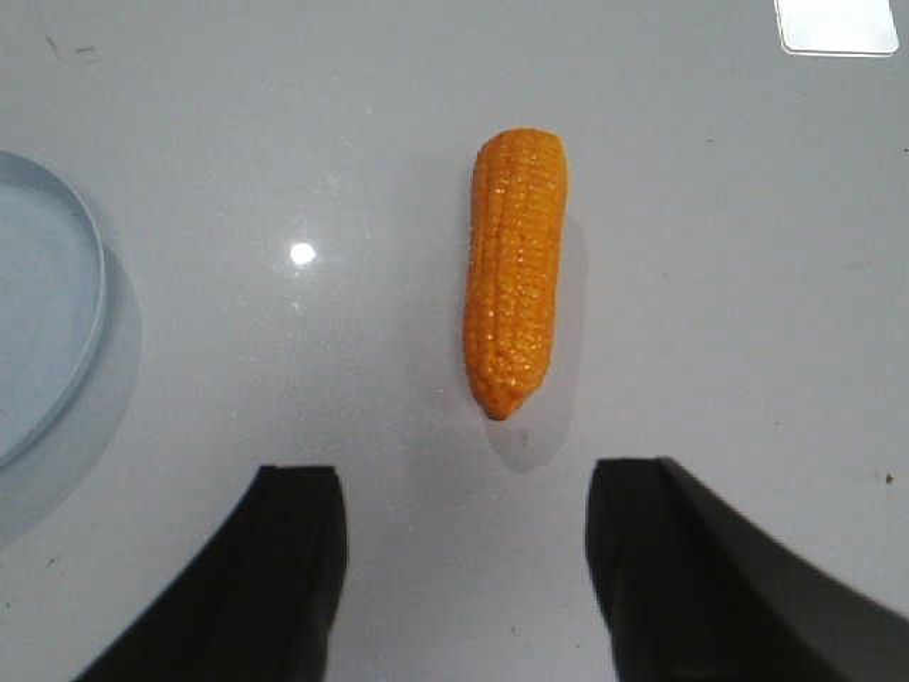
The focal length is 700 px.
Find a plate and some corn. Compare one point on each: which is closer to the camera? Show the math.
Plate: at (51, 255), depth ≈ 34.5 cm
Corn: at (519, 195), depth ≈ 30.2 cm
Depths: 30.2 < 34.5
Closer: corn
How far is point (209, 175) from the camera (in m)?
0.364
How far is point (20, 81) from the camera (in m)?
0.392
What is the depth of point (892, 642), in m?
0.068
